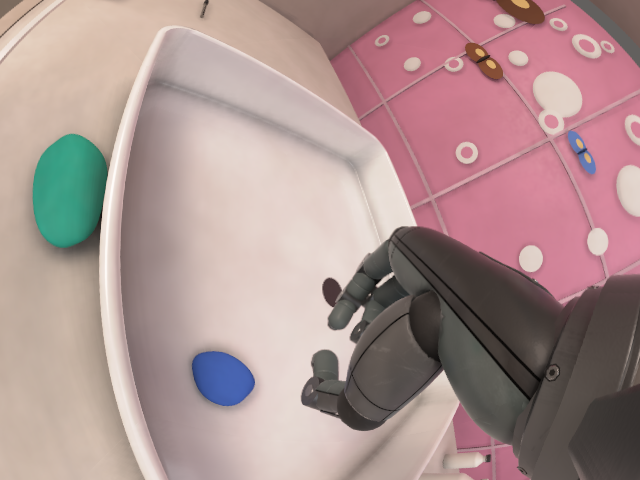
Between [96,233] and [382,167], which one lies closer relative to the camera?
[96,233]

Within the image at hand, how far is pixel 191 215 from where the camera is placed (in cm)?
30.1

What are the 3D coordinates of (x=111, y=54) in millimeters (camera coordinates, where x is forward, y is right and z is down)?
(264, -375, -333)

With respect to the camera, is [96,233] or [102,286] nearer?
[102,286]

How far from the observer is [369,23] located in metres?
1.213

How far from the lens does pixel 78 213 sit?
0.589 ft

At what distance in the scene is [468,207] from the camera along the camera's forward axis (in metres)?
0.921

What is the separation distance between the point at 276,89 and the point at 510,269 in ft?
1.570

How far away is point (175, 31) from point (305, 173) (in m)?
0.376

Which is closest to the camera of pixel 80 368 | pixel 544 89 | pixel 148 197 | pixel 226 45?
pixel 80 368

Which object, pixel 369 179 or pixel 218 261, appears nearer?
pixel 218 261

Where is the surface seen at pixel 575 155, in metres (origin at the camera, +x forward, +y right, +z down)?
(0.603, 0.991, -0.328)

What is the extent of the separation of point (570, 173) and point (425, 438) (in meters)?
1.014

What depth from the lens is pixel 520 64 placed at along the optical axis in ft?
2.324

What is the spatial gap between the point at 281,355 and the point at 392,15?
6.141 feet

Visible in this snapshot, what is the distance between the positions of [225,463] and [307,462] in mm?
128

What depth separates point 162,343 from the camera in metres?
0.216

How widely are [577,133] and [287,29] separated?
4.559ft

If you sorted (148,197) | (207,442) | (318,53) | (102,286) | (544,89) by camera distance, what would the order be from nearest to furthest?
(102,286) → (207,442) → (148,197) → (544,89) → (318,53)

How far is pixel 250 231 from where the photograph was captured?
36.6 cm

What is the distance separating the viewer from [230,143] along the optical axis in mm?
399

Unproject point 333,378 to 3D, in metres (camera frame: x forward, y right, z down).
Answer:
(0.141, 0.008, 0.084)

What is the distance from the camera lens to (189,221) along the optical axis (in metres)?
0.296
